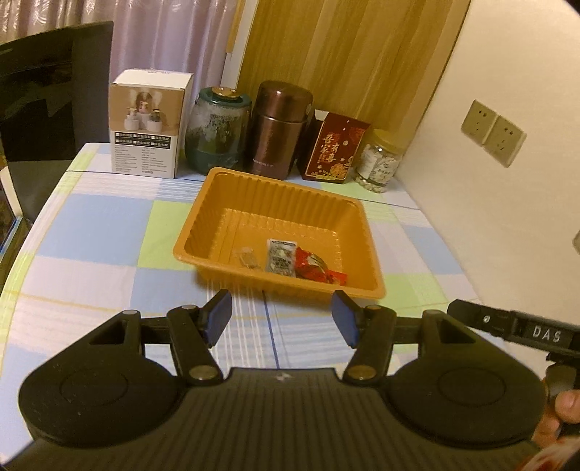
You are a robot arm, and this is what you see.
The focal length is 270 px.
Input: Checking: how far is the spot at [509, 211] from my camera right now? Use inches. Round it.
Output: 16 inches.
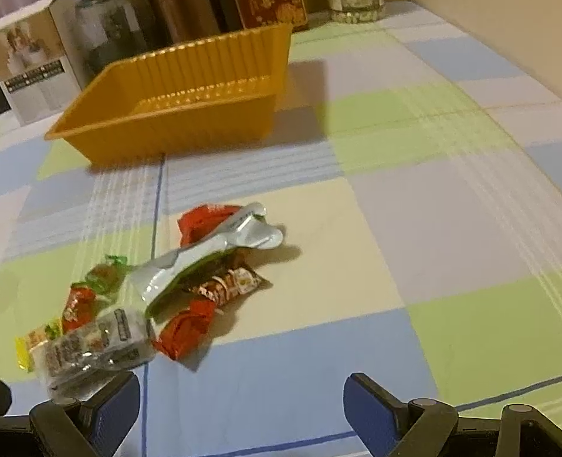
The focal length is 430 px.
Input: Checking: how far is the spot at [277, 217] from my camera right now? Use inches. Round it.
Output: 14 inches.
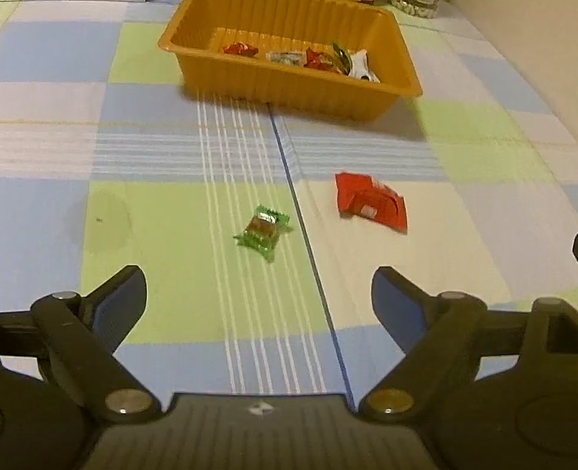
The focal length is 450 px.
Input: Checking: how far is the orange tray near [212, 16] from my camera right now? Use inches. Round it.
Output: 21 inches.
